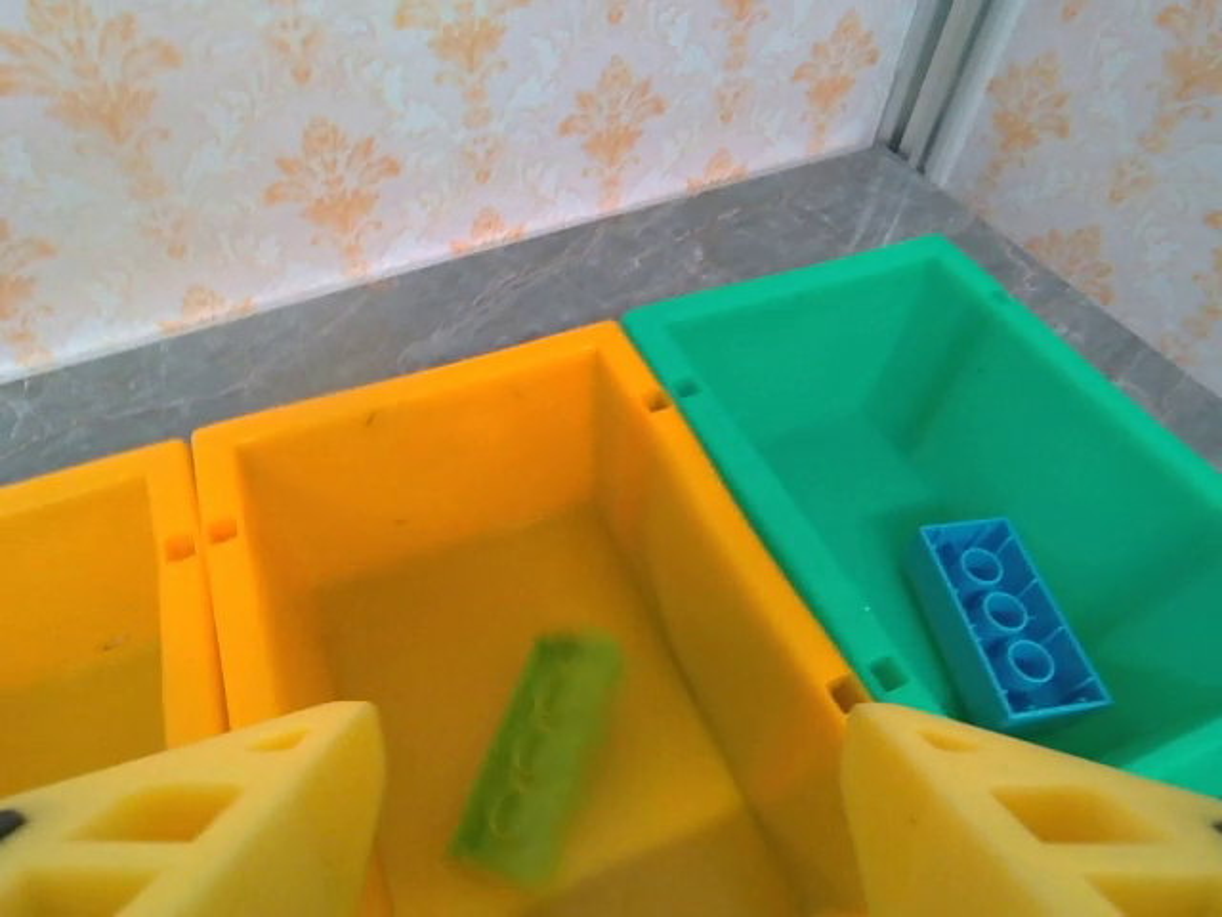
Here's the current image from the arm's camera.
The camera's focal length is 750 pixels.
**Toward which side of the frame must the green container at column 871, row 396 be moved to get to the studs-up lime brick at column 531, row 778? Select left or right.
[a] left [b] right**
a

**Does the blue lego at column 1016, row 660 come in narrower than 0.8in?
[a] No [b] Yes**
a

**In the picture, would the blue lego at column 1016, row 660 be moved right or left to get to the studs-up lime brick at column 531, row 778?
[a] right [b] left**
b

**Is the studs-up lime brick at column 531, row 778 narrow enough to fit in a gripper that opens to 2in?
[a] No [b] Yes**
b

